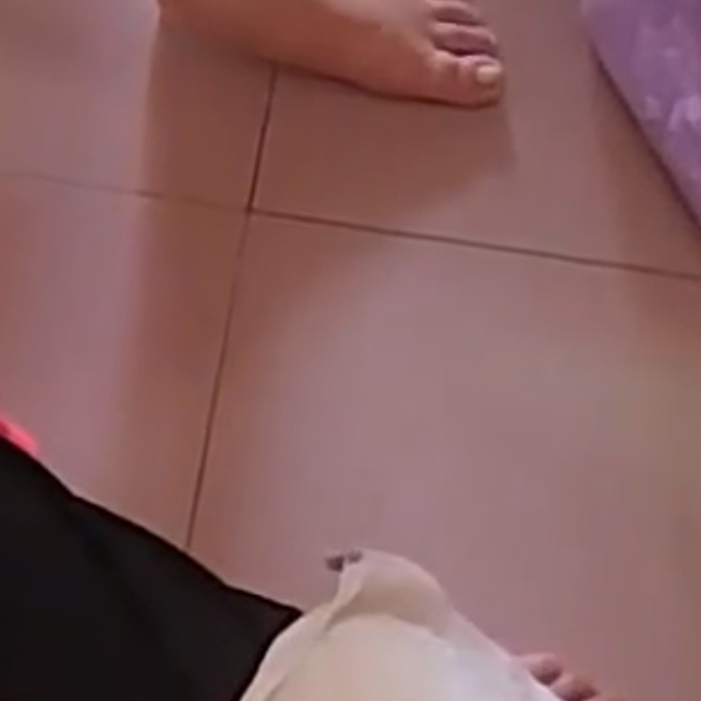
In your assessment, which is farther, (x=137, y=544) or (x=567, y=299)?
(x=567, y=299)

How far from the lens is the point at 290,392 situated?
919 millimetres

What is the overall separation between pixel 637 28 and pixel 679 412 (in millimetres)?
236

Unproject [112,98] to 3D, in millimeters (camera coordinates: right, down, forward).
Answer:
(-151, -160, 915)

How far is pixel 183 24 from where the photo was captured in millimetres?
870

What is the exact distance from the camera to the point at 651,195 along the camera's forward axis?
902 mm

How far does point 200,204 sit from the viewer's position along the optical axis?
0.91 metres

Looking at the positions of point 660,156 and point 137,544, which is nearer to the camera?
point 137,544

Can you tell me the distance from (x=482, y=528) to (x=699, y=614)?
137mm

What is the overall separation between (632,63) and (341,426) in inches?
11.30

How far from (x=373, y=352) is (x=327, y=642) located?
511 mm

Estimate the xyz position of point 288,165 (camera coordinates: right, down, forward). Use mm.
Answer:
(-39, -115, 903)

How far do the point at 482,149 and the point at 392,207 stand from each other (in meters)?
0.07

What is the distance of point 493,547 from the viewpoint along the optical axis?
0.91m

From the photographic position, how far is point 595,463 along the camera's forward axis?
2.966 feet

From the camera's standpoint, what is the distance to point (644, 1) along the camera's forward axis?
2.956ft

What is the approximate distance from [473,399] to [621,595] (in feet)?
0.48

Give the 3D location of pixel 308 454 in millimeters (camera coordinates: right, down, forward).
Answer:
(-26, 65, 920)

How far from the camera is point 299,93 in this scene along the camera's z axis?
35.45 inches

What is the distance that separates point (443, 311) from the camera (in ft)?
2.99
